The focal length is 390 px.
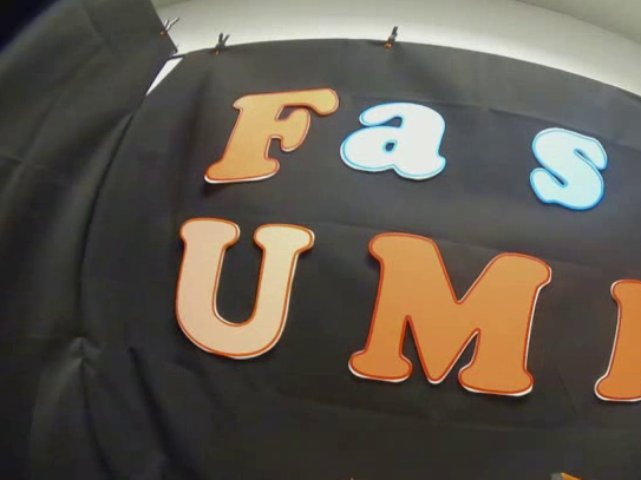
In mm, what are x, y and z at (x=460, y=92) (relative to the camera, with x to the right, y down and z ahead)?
(306, -430, 830)

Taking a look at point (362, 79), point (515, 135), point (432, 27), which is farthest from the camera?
point (432, 27)

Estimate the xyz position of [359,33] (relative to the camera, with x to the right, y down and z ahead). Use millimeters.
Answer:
(56, -842, 1166)

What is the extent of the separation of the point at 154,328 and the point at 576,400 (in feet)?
2.82

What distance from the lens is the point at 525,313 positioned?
0.58 metres

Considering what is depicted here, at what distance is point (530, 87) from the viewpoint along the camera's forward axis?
81.0cm

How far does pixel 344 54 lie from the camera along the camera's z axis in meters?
0.97

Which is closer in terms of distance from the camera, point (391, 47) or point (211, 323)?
point (211, 323)

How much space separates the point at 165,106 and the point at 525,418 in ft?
4.08

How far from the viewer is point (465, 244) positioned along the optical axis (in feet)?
2.13

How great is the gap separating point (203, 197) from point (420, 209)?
0.47m

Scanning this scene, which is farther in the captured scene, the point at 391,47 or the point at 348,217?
the point at 391,47

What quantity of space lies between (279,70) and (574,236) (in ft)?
2.98

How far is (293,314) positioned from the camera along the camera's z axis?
667 millimetres

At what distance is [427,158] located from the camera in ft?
2.47

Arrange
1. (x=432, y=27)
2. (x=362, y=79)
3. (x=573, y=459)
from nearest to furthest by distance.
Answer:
(x=573, y=459), (x=362, y=79), (x=432, y=27)

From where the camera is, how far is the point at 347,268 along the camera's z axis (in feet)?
2.22

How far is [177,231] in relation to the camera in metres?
0.80

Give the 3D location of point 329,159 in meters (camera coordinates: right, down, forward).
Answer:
(0.011, -0.193, 0.792)

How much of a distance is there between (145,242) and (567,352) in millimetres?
909

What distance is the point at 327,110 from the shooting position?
0.87m

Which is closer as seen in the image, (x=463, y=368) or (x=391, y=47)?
(x=463, y=368)

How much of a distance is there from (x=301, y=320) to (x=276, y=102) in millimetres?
624
